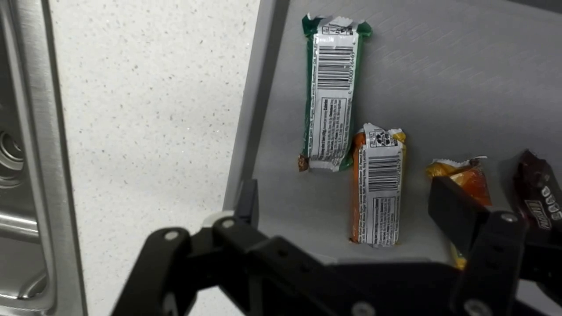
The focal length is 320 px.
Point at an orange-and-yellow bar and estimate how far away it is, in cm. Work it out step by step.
Position in the image: (380, 188)
Opposite edges: (372, 245), (381, 128)
Span in pixels = sqrt((381 - 372)**2 + (245 - 128)**2) = 117 px
Real span ~ 10.8 cm
Distance = focal length * real span / span in pixels = 320 * 10.8 / 117 = 29.5 cm
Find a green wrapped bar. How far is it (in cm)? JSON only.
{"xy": [332, 101], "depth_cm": 26.3}
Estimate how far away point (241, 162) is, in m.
0.289
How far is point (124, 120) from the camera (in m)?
0.304
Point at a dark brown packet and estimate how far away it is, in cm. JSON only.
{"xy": [538, 188], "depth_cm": 25.7}
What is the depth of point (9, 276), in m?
0.447
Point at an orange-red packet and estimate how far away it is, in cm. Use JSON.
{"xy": [477, 184], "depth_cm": 26.4}
